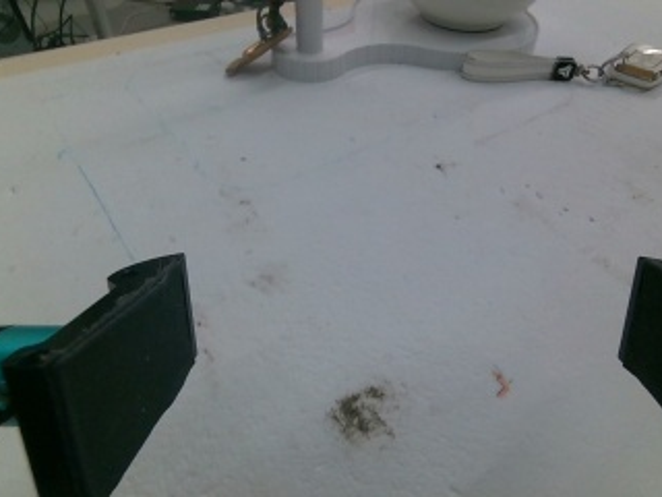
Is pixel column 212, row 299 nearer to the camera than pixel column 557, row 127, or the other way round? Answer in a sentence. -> Pixel column 212, row 299 is closest.
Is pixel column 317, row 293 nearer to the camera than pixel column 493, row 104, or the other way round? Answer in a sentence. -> Pixel column 317, row 293 is closest.
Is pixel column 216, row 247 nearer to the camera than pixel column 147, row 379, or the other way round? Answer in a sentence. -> Pixel column 147, row 379 is closest.
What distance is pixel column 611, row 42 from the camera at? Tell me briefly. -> Depth: 41.7 centimeters.
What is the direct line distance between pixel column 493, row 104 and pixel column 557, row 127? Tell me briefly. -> Around 4.8 centimeters, point to point.
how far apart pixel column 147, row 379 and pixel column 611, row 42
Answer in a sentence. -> The distance is about 50.9 centimeters.
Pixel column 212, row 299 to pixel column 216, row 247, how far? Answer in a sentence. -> It's about 3.1 centimeters.
